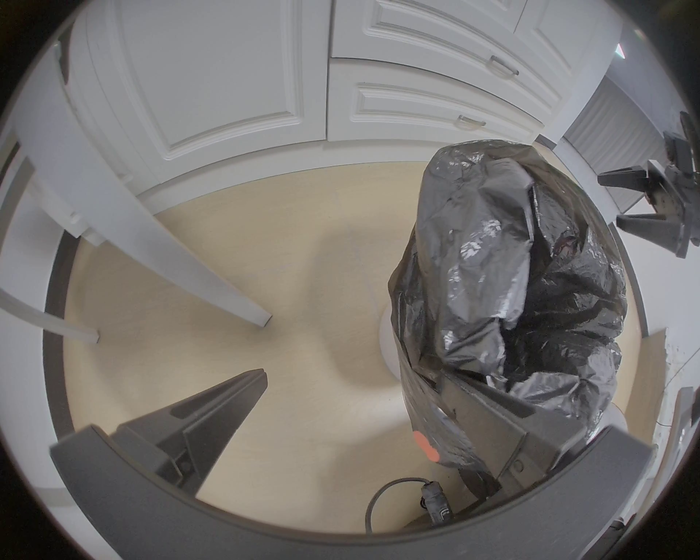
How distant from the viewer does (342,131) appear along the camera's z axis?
35.2cm

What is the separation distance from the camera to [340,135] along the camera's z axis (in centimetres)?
36.0

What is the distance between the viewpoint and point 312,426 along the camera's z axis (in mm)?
244

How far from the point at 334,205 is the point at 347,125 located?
184 millimetres

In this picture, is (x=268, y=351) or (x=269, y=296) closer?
(x=268, y=351)

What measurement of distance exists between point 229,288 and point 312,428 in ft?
0.79

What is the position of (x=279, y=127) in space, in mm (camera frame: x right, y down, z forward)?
(-142, -308, 300)

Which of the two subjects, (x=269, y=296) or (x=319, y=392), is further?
(x=269, y=296)

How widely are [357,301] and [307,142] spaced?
14.31 inches

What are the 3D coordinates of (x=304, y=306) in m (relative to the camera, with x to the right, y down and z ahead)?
(-0.077, 0.044, 0.315)

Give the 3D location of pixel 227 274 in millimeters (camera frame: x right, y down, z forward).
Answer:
(-233, -11, 321)

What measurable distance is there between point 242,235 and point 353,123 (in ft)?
1.11

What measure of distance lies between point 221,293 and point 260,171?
37.2 cm

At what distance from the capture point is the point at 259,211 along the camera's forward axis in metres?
0.38

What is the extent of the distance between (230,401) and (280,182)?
0.47m

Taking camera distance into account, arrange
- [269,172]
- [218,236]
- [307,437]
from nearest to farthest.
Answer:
[307,437] < [218,236] < [269,172]

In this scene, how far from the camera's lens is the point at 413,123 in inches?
14.39

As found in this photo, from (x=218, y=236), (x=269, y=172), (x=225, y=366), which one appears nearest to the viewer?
(x=225, y=366)

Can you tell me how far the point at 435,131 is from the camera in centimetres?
39.4

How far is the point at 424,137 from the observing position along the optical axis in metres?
0.41

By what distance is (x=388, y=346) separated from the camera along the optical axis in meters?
0.30

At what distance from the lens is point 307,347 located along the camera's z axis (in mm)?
291

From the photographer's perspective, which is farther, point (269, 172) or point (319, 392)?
point (269, 172)
